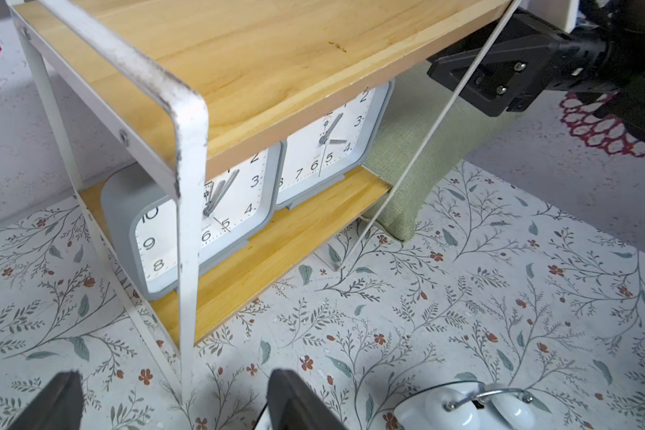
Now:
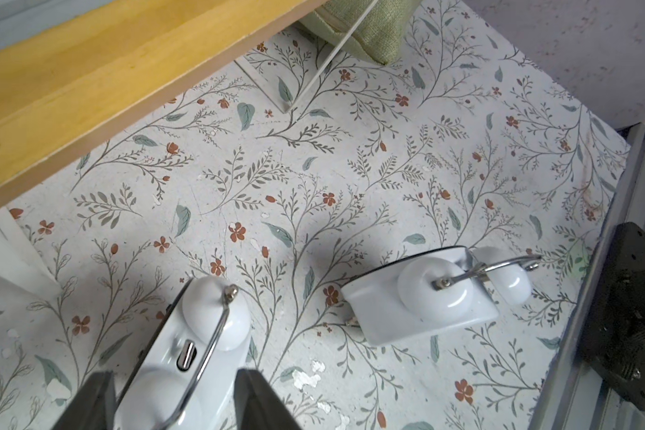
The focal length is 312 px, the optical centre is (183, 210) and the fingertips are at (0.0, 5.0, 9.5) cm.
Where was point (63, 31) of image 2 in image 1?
[215, 271]
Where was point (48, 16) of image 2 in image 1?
[209, 267]
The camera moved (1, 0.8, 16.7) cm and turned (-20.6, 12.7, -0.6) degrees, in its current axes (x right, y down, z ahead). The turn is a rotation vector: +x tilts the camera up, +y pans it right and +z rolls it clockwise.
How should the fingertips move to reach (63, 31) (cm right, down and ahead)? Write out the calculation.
Same point in image 1: (215, 271)
Lens distortion: small, but non-square pixels can throw off triangulation
Depth by eye: about 10.7 cm
Right of the camera: about -4.1 cm
Down from the camera: about -5.8 cm
From the fingertips = (right, down, depth) - fingertips = (-4.1, -5.8, 10.7) - (0.0, 5.0, 9.5) = (-4.1, -10.8, 1.2) cm
Would closing now pinch that exact spot? no
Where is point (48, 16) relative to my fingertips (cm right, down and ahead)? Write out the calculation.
Same point in image 1: (209, 267)
Lens distortion: small, but non-square pixels can throw off triangulation
Depth by eye: about 10.1 cm
Right of the camera: about -4.3 cm
Down from the camera: about -5.9 cm
From the fingertips = (right, down, depth) - fingertips = (-4.3, -5.9, 10.1) - (0.0, 5.0, 9.5) = (-4.3, -10.9, 0.6) cm
Would closing now pinch that exact spot? no
